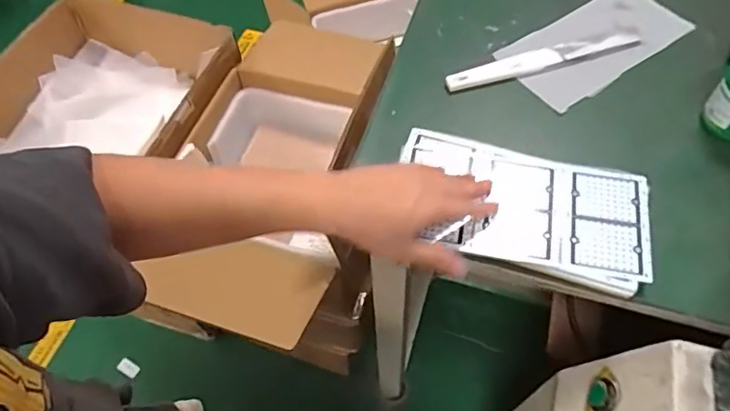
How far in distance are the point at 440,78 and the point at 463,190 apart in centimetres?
18.8

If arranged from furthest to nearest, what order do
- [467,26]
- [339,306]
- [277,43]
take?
[277,43] → [339,306] → [467,26]

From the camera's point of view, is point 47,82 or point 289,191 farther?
point 47,82

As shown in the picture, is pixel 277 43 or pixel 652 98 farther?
pixel 277 43

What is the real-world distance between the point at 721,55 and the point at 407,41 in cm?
37.3

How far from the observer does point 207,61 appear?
2.960 feet

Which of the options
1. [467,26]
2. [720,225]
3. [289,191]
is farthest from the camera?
[467,26]

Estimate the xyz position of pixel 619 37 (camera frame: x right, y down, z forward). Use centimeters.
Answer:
(31.4, -20.7, 67.1)

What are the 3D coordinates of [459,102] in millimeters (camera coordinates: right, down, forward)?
(109, -120, 629)

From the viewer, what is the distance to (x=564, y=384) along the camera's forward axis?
0.59 meters

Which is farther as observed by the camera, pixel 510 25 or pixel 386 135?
pixel 510 25

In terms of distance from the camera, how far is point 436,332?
49.42 inches

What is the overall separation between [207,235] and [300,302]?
26.1cm

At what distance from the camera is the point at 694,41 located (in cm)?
66.1

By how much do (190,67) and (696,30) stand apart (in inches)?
33.90

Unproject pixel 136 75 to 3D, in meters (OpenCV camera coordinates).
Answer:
(-0.463, -0.264, 1.099)

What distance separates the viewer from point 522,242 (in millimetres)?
511

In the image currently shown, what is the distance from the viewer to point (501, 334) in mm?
1226

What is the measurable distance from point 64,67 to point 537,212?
3.111 feet

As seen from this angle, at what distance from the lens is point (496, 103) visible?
627 millimetres

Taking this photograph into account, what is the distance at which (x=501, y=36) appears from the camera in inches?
27.07

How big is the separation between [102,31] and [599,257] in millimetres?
1017

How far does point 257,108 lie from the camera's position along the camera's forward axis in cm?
98.8
